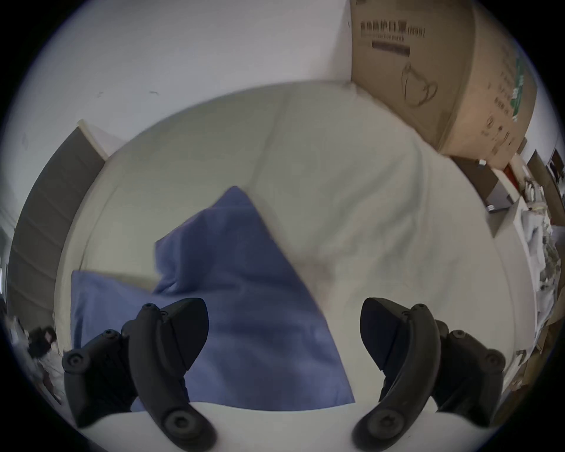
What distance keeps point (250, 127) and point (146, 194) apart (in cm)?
27.7

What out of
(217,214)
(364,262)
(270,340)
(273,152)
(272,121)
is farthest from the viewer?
(272,121)

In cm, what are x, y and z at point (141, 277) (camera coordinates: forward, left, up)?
(18.8, 21.6, -7.7)

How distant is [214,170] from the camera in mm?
272

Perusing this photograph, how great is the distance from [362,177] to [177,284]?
0.946ft

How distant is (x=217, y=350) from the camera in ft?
0.444

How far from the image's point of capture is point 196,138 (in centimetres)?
35.9

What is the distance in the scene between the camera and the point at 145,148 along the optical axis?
1.396 ft

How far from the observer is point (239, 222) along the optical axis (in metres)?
0.208

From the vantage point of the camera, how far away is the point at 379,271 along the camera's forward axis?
0.157m

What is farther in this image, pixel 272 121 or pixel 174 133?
pixel 174 133

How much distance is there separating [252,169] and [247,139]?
10.4 centimetres

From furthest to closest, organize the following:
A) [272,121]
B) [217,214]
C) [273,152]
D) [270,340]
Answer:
1. [272,121]
2. [273,152]
3. [217,214]
4. [270,340]

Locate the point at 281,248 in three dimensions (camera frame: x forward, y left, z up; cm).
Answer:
(18.5, 0.2, -2.4)

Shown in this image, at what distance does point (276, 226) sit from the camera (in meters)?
0.199

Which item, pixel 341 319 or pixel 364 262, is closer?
pixel 341 319

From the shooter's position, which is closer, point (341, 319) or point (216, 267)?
point (341, 319)

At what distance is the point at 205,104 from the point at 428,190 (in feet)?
2.569

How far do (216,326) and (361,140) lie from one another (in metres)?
0.371

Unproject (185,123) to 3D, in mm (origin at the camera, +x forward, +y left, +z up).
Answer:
(446, 336, 358)

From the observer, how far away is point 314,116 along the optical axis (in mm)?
333

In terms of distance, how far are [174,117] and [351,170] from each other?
0.767 meters

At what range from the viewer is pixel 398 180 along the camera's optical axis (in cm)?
21.3
